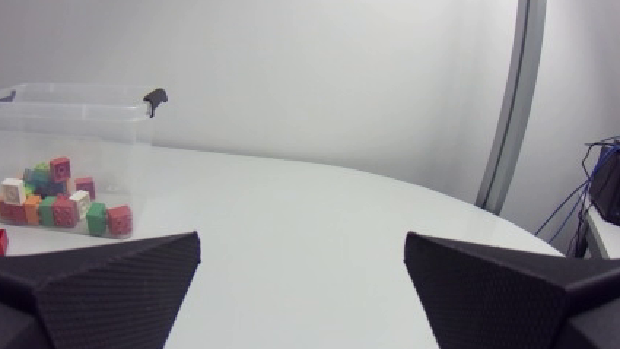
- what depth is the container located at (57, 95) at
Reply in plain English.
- Roughly 41.5cm.
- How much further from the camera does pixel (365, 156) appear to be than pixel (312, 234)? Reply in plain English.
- My estimate is 36.8cm.
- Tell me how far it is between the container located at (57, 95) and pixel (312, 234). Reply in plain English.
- I get 47.3cm.
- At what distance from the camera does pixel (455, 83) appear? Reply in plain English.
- It's roughly 82.1cm from the lens.
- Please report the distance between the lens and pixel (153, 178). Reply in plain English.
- Roughly 57.6cm.
